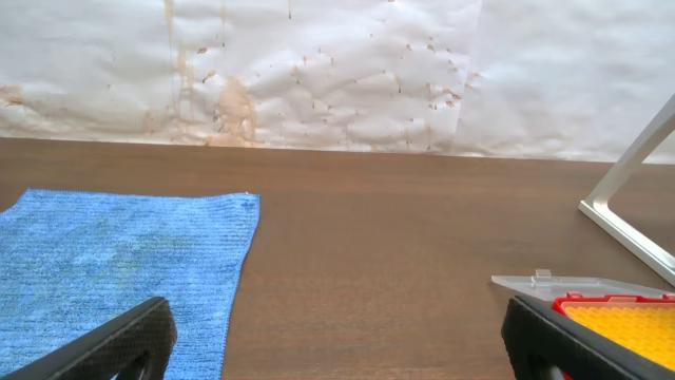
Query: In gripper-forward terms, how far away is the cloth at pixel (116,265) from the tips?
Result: 18.2 cm in the pointing direction.
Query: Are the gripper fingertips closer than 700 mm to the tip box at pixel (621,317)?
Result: Yes.
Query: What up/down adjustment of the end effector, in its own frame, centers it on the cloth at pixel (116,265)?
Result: The gripper should go 14.1 cm down.
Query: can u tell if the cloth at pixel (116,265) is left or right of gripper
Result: Should be left.
